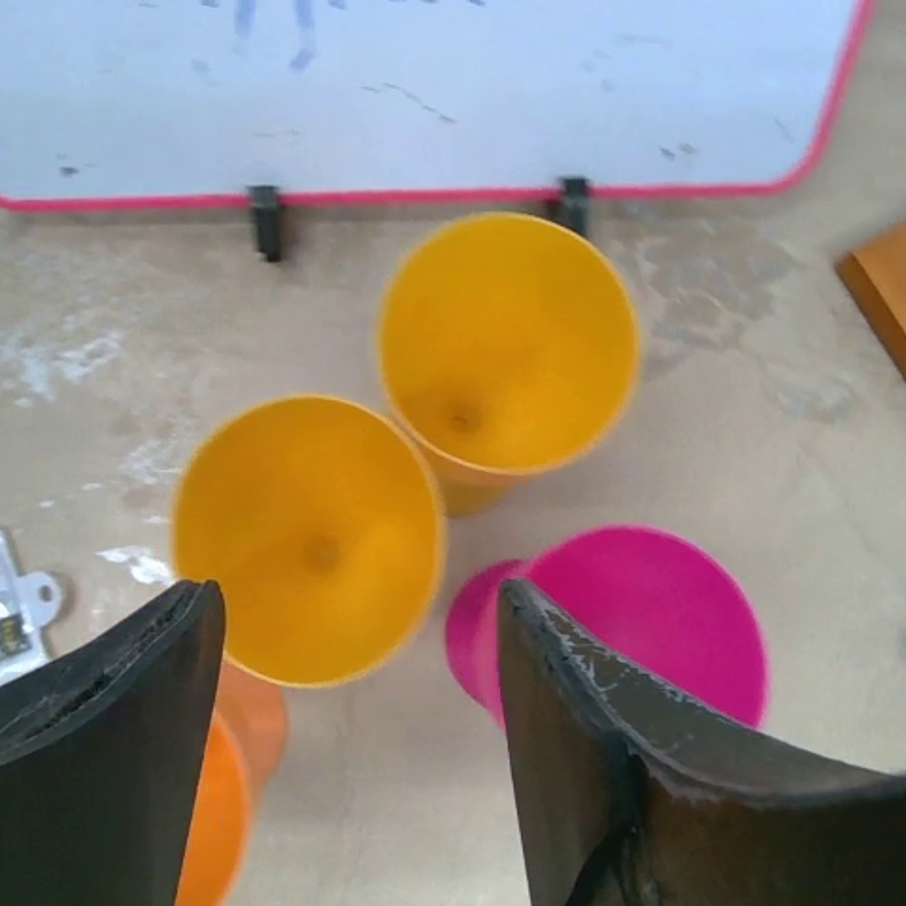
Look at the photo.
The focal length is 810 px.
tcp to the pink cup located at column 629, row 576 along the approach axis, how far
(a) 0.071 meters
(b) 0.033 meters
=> a
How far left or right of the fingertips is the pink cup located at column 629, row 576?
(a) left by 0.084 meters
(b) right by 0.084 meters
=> b
